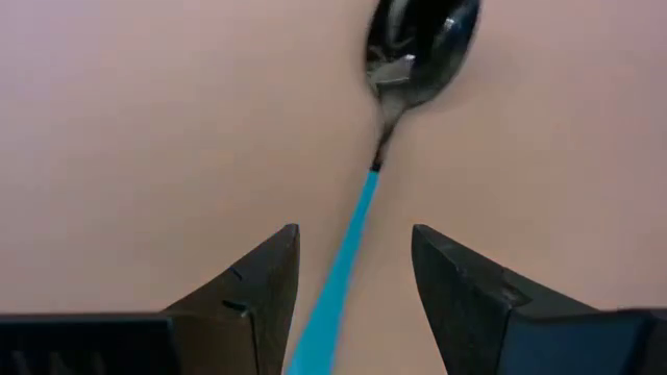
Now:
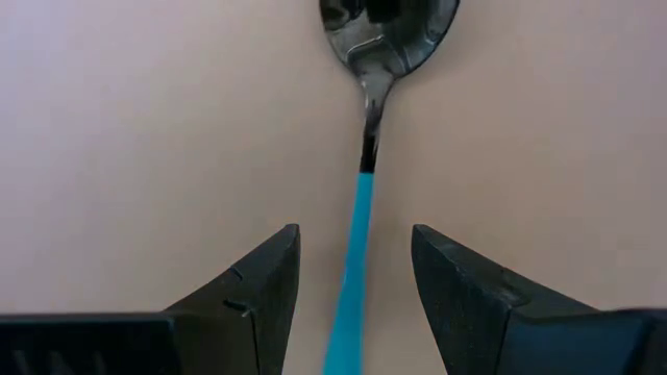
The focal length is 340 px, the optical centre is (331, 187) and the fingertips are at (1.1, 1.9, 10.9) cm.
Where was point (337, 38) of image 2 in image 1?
[371, 72]
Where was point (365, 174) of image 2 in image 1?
[371, 173]
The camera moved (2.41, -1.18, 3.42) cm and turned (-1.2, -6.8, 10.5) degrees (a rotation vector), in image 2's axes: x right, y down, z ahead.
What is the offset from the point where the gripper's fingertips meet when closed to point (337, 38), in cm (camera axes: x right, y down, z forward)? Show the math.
Same point in image 1: (371, 72)
Lens distortion: small
Corrected for the turn = (371, 72) rotated by (1.2, 6.8, -10.5) degrees = (390, 53)
Shift in x = 390 − 337 = 53 px
Pixels from centre = 390 − 331 = 59 px
Depth = (focal length × move right − pixels from centre × move ahead) / shift = (340 × 2.41 − 59 × 3.42) / 53 = (819.4 − 201.78) / 53 = 617.62 / 53 = 11.7 cm
Right of the camera = (x − centre x) × depth / focal length = (337 − 331) × 11.7 / 340 = 0.2 cm
Down from the camera = (y − centre y) × depth / focal length = (38 − 187) × 11.7 / 340 = -5.1 cm
From the fingertips = (right, down, depth) − fingertips = (0.2, -5.1, 11.7) − (1.1, 1.9, 10.9) = (-0.9, -7.0, 0.8) cm
If I closed now, would that point be between the fingertips? no
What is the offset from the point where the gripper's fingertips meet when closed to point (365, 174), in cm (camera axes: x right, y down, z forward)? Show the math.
Same point in image 1: (371, 173)
Lens distortion: small
Corrected for the turn = (371, 173) rotated by (1.2, 6.8, -10.5) degrees = (409, 155)
Shift in x = 409 − 365 = 44 px
Pixels from centre = 409 − 331 = 78 px
Depth = (focal length × move right − pixels from centre × move ahead) / shift = (340 × 2.41 − 78 × 3.42) / 44 = (819.4 − 266.76) / 44 = 552.64 / 44 = 12.6 cm
Right of the camera = (x − centre x) × depth / focal length = (365 − 331) × 12.6 / 340 = 1.3 cm
Down from the camera = (y − centre y) × depth / focal length = (174 − 187) × 12.6 / 340 = -0.5 cm
From the fingertips = (right, down, depth) − fingertips = (1.3, -0.5, 12.6) − (1.1, 1.9, 10.9) = (0.2, -2.4, 1.7) cm
If I closed now, would that point be between the fingertips? no
